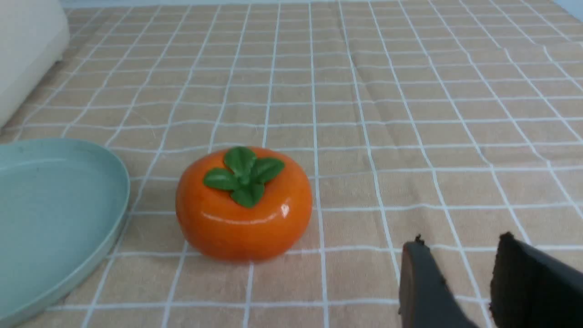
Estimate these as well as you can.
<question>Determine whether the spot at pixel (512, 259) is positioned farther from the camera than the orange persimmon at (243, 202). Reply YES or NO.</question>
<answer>NO</answer>
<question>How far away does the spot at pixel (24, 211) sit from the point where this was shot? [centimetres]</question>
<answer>Depth: 29.9 centimetres.</answer>
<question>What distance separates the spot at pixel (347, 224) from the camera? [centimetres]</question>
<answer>It's about 29.2 centimetres away.</answer>
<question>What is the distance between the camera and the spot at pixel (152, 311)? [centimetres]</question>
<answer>About 24.1 centimetres.</answer>
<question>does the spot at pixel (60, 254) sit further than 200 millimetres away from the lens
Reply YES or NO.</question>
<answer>YES</answer>
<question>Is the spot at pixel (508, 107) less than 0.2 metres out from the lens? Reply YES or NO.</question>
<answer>NO</answer>
